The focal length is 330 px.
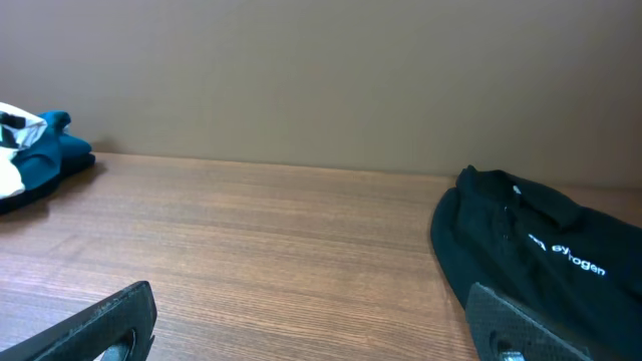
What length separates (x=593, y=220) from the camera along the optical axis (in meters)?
0.45

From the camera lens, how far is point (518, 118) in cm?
54.2

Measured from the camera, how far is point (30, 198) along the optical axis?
520 mm

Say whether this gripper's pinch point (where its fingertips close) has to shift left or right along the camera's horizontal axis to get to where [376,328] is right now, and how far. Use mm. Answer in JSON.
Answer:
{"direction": "right", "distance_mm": 56}

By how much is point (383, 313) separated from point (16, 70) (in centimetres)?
85.0

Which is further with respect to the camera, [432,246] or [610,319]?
[432,246]

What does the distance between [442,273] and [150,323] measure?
34.6cm

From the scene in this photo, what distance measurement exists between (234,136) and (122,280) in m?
0.35

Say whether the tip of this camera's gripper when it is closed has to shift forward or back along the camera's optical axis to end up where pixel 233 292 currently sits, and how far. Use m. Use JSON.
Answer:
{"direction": "forward", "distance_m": 0.252}

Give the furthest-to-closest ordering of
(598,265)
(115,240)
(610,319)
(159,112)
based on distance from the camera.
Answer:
(159,112) → (115,240) → (598,265) → (610,319)

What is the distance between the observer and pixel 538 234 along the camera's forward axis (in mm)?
405

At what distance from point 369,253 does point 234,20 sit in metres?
0.44

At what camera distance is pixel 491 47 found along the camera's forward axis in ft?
1.64

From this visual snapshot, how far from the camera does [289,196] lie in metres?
0.54

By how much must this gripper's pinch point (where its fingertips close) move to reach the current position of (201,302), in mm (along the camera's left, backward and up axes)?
(120, -240, -92)

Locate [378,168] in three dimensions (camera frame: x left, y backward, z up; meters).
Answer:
(-0.118, -0.629, 0.020)

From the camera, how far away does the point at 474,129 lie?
0.56 meters

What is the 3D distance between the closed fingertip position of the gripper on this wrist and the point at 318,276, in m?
0.28

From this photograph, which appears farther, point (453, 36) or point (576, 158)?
point (576, 158)

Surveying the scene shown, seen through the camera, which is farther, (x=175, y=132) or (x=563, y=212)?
(x=175, y=132)

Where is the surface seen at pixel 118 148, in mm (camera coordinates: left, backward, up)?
(440, -715, 68)

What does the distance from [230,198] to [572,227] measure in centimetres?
49.4

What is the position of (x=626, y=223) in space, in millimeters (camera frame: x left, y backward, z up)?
(-448, -467, -63)

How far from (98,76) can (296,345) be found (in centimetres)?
64.9

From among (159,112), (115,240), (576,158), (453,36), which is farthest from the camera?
(159,112)

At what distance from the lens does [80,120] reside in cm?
69.9

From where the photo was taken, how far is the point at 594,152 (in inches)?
21.49
